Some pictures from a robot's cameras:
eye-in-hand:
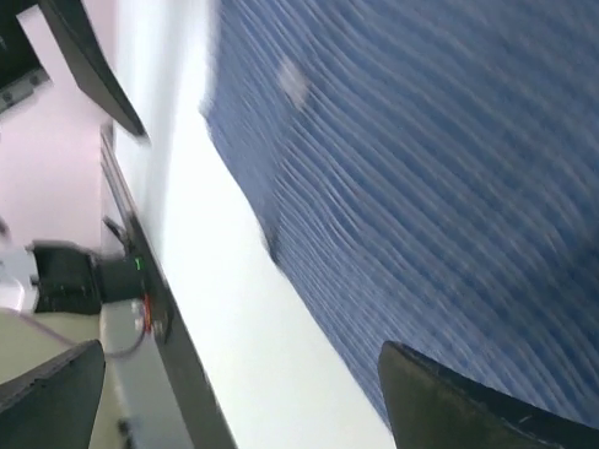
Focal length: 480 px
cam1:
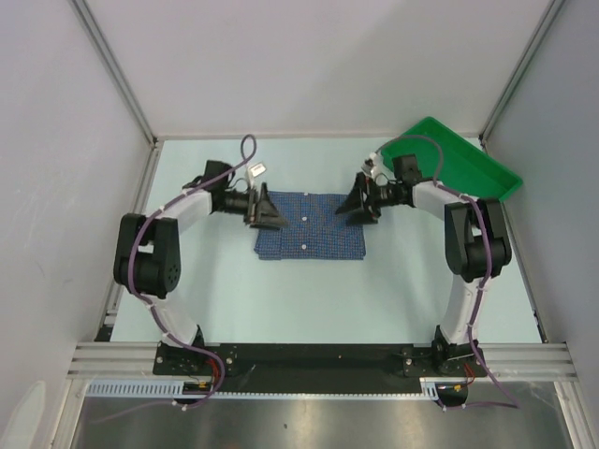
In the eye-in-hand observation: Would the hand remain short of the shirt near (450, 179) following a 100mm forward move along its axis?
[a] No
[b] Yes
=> [a]
